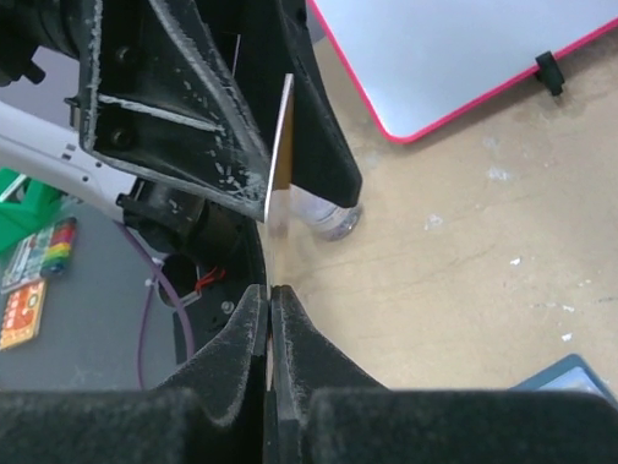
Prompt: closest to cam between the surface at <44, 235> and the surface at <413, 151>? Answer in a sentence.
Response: That would be the surface at <413, 151>.

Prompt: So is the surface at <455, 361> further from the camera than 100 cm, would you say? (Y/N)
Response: N

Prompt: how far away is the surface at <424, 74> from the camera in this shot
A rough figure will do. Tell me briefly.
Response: Somewhere near 52 cm.

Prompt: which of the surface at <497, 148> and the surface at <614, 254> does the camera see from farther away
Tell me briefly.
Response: The surface at <497, 148>, by depth.

